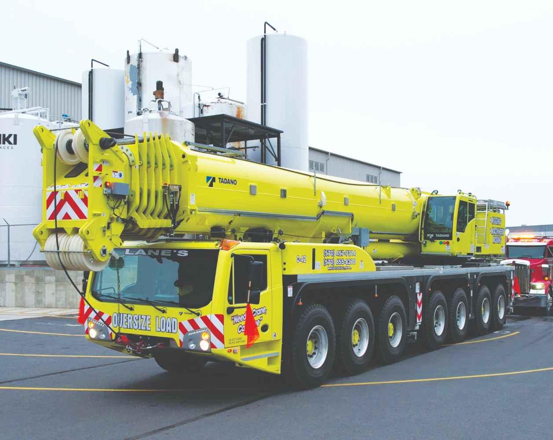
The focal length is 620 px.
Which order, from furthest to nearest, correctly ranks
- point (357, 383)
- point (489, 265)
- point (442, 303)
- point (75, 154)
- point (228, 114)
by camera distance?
point (228, 114) > point (489, 265) > point (442, 303) > point (357, 383) > point (75, 154)

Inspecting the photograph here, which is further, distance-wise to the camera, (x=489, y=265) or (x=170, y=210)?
(x=489, y=265)

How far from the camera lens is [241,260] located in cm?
817

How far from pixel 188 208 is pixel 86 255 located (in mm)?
1539

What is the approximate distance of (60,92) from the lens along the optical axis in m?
32.9

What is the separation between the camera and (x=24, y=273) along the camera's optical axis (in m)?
21.9

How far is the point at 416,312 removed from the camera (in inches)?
489

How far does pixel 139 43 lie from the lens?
21750 millimetres

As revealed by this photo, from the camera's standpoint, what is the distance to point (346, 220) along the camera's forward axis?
11820mm

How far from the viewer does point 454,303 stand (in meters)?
14.0

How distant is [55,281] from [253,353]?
14905 mm

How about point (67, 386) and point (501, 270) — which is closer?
point (67, 386)

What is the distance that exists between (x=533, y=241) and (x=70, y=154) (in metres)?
18.1

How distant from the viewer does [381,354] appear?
36.2 feet

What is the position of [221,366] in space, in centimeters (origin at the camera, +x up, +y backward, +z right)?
(-260, -1105, -97)

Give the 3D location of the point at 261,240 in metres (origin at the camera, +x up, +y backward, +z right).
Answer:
(-0.33, -9.93, -0.24)

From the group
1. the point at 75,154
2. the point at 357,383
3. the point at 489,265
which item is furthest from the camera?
the point at 489,265

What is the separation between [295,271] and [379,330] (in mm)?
2894

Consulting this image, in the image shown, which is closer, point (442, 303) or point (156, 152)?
point (156, 152)

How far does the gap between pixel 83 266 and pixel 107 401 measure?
193 cm

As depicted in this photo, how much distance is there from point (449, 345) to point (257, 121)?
10.6 metres

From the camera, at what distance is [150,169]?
8.30 m

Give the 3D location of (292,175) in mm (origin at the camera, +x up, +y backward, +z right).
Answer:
(762, -10633, 278)
